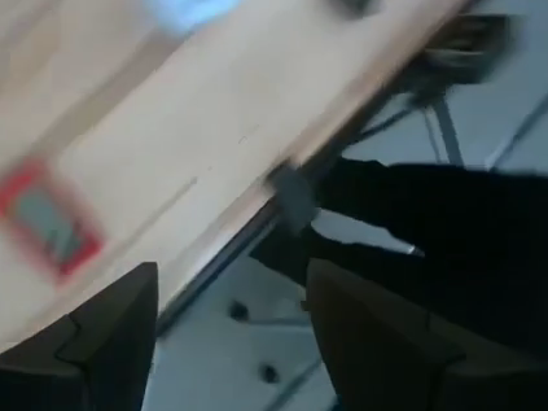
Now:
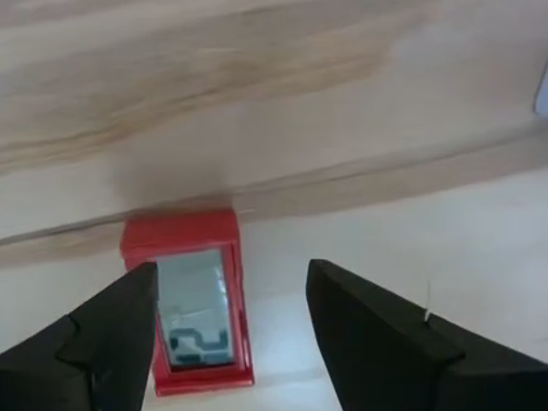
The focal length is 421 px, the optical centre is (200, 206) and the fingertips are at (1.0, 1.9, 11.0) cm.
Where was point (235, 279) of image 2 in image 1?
[60, 199]
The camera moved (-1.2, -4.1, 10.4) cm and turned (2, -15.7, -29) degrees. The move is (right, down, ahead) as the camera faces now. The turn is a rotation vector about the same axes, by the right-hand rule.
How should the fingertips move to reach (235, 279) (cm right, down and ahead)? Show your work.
In image 1: (60, 199)
Lens distortion: small
Without the rotation = (60, 199) rotated by (-2, 15.7, 29) degrees = (192, 177)
Shift in y = 177 - 279 = -102 px
Pixels from centre = 177 - 206 = -29 px
Depth = (focal length × move down - pixels from centre × move ahead) / shift = (421 × (-4.1) - (-29) × 10.4) / (-102) = (-1726.1 - (-301.6)) / (-102) = -1424.5 / (-102) = 14.0 cm
Right of the camera = (x - centre x) × depth / focal length = (235 - 200) × 14.0 / 421 = 1.2 cm
Down from the camera = (y - centre y) × depth / focal length = (279 - 206) × 14.0 / 421 = 2.4 cm
From the fingertips = (right, down, depth) - fingertips = (1.2, 2.4, 14.0) - (1.0, 1.9, 11.0) = (0.2, 0.5, 3.0) cm
If I closed now, would that point be between the fingertips? no
